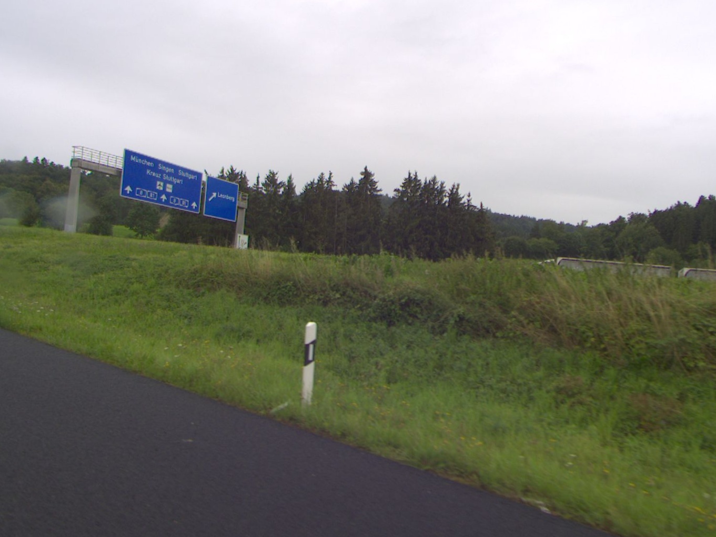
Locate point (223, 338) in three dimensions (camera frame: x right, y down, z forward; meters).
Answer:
(-2.67, 1.36, 10.49)

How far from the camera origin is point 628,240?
349 inches

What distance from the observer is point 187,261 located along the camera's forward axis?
16.4m

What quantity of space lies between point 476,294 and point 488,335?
41.6 inches

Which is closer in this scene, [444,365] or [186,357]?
[186,357]

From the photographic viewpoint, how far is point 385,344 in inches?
374

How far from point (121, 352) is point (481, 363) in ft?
17.8

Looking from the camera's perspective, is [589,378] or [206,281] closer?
[589,378]

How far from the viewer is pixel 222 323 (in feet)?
37.1

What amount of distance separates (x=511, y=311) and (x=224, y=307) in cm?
640

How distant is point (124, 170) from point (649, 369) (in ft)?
153

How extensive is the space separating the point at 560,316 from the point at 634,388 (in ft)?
6.37

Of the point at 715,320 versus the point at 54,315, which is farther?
the point at 54,315

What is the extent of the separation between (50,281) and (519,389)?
46.8 feet

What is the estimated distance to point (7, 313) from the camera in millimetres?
9901

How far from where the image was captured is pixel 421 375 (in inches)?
331

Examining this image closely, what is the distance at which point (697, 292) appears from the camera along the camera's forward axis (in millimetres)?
9428

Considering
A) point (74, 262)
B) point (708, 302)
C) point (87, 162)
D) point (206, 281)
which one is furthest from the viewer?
point (87, 162)

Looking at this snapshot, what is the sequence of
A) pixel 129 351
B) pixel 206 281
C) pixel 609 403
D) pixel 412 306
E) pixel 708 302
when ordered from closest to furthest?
pixel 609 403, pixel 129 351, pixel 708 302, pixel 412 306, pixel 206 281

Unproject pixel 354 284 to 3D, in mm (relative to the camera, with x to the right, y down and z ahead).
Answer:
(-62, 339, 11182)

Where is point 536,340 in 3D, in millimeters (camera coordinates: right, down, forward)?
(3075, 1201, 8780)

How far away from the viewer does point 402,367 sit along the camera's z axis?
8.82 meters

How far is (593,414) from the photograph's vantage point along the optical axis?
268 inches
